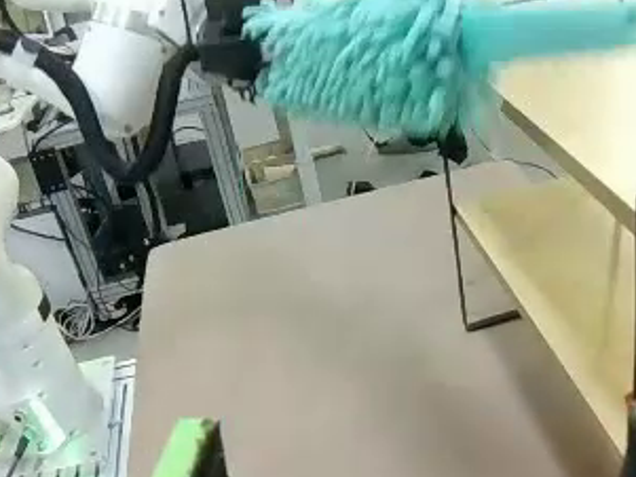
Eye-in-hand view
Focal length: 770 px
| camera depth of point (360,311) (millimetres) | 929 |
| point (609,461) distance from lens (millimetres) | 624 |
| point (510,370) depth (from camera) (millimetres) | 764 |
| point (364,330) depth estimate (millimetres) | 895 |
